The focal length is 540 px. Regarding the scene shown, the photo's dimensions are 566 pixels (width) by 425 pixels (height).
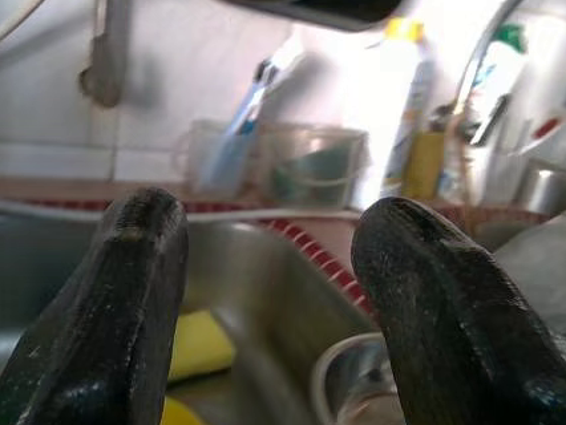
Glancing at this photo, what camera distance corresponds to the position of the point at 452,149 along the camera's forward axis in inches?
28.92

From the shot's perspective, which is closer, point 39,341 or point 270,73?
point 39,341

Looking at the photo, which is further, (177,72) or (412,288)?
(177,72)

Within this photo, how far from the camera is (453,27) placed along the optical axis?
701 mm

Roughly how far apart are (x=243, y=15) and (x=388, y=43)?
0.544ft

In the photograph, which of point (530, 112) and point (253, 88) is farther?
point (530, 112)

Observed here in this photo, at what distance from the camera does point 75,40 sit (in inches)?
19.99

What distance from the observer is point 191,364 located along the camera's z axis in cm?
53.4

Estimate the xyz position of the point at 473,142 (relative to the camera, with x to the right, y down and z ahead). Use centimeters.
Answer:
(24.1, -9.0, 69.8)

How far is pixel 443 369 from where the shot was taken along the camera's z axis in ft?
0.25

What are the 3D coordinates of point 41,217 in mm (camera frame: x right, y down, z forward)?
(-223, 4, 478)

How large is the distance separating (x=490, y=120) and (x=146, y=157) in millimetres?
425

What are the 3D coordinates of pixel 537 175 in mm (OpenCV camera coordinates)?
(360, -54, 791)

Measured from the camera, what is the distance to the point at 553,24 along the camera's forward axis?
2.550 ft

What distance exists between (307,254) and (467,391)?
0.46m

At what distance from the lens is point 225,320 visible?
59.3 cm

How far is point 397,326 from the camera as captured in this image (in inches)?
3.63

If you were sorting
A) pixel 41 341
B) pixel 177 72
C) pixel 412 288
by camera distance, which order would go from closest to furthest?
pixel 41 341 → pixel 412 288 → pixel 177 72

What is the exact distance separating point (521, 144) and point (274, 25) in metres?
0.39

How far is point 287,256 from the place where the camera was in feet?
1.79

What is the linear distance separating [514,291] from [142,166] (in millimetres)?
555

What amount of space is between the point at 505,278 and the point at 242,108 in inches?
19.52

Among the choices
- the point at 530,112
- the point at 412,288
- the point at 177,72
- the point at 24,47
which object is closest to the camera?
the point at 412,288
